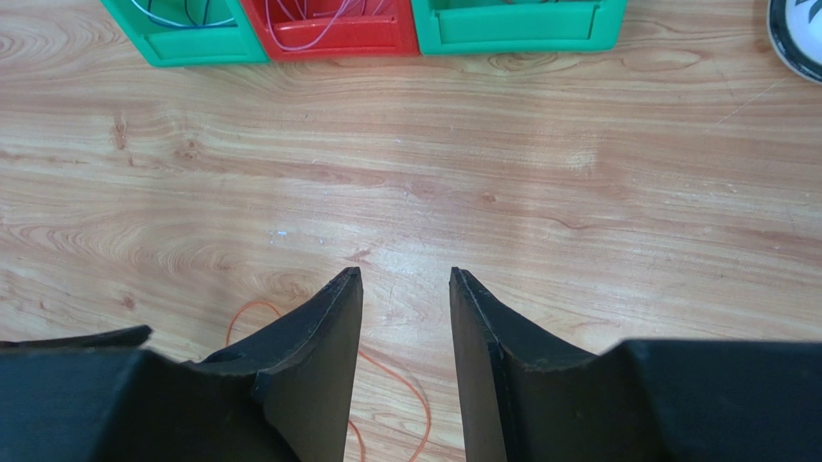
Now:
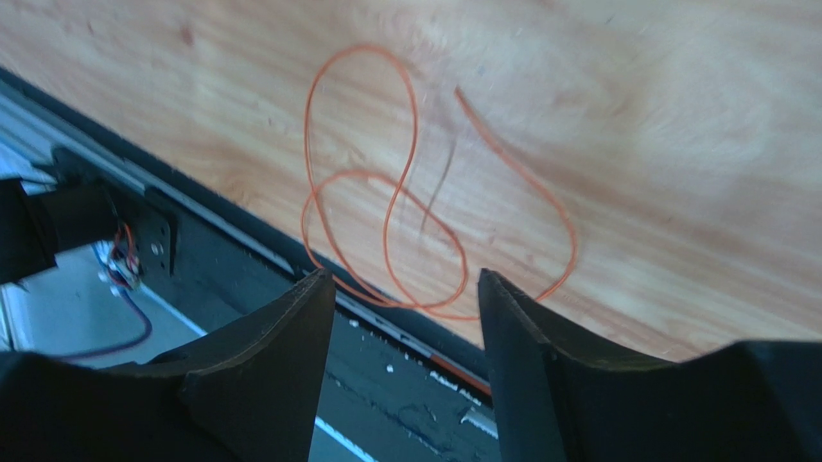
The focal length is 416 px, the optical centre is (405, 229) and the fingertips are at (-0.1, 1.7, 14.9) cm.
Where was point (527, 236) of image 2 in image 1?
[395, 409]
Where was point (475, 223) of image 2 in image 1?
[360, 406]
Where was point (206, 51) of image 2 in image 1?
[145, 313]
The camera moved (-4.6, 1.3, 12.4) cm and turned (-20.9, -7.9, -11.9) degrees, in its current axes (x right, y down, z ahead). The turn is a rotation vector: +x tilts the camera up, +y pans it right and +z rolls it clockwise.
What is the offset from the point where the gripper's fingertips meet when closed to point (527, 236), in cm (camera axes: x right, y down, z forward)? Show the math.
Match in image 1: (395, 409)
Lens distortion: small
Without the rotation = (395, 409) rotated by (20.9, 7.9, 11.9) degrees = (432, 248)
Shift in x = 432 - 527 = -95 px
Pixels from centre = 432 - 405 = 27 px
Depth = (focal length × move right - pixels from centre × move ahead) / shift = (416 × (-4.6) - 27 × 12.4) / (-95) = (-1913.6 - 334.8) / (-95) = -2248.4 / (-95) = 23.7 cm
Right of the camera = (x - centre x) × depth / focal length = (527 - 405) × 23.7 / 416 = 7.0 cm
Down from the camera = (y - centre y) × depth / focal length = (236 - 229) × 23.7 / 416 = 0.4 cm
From the fingertips = (right, down, depth) - fingertips = (7.0, 0.4, 23.7) - (-0.1, 1.7, 14.9) = (7.1, -1.3, 8.8) cm
Between the fingers? no
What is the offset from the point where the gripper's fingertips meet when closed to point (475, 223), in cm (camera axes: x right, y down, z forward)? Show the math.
Match in image 1: (360, 406)
Lens distortion: small
Without the rotation = (360, 406) rotated by (20.9, 7.9, 11.9) degrees = (402, 239)
Shift in x = 402 - 475 = -73 px
Pixels from centre = 402 - 405 = -3 px
Depth = (focal length × move right - pixels from centre × move ahead) / shift = (416 × (-4.6) - (-3) × 12.4) / (-73) = (-1913.6 - (-37.2)) / (-73) = -1876.4 / (-73) = 25.7 cm
Right of the camera = (x - centre x) × depth / focal length = (475 - 405) × 25.7 / 416 = 4.3 cm
Down from the camera = (y - centre y) × depth / focal length = (223 - 229) × 25.7 / 416 = -0.4 cm
From the fingertips = (right, down, depth) - fingertips = (4.3, -0.4, 25.7) - (-0.1, 1.7, 14.9) = (4.4, -2.1, 10.8) cm
Between the fingers? no
